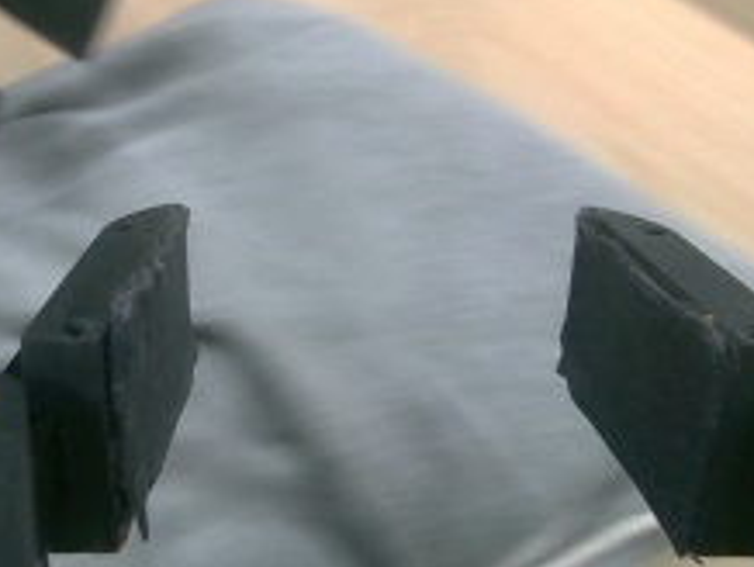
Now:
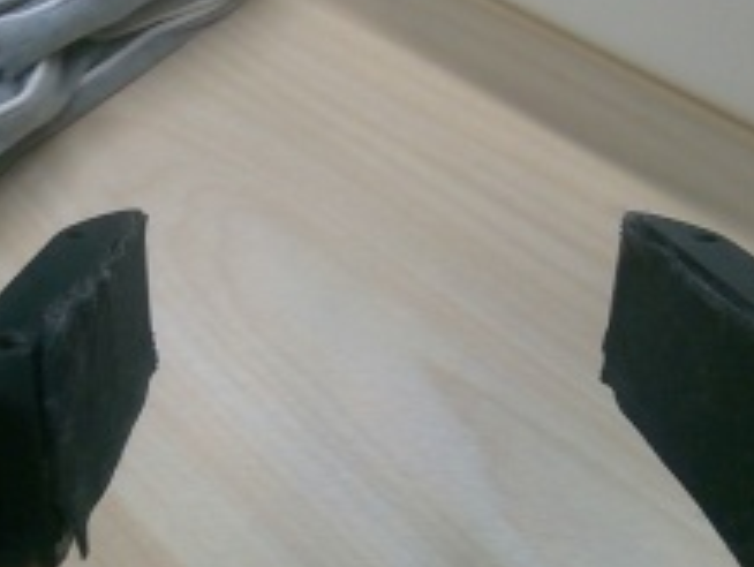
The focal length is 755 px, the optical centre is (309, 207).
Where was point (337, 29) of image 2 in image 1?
out of view
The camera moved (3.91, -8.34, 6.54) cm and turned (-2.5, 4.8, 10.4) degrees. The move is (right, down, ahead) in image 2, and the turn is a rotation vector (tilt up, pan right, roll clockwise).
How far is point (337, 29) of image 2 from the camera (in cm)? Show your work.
In image 1: out of view, so can't triangulate
Depth ≈ 25.1 cm
